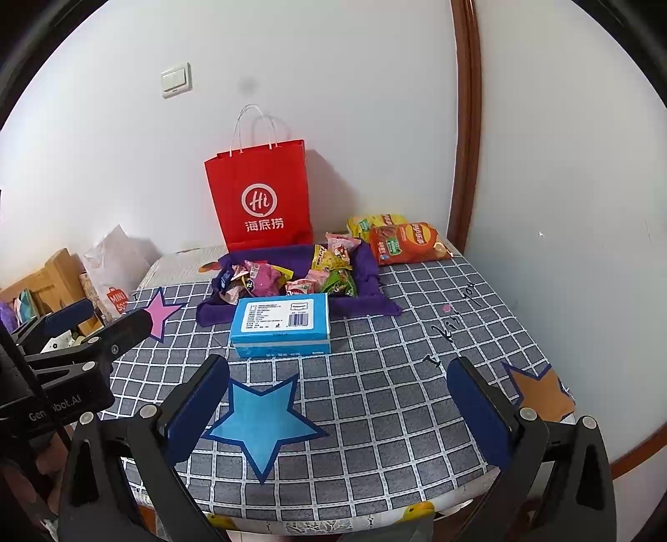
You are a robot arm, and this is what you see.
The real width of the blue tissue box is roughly 3.9 in.
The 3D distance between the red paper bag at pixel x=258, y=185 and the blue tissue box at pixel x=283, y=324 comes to 13.1 in.
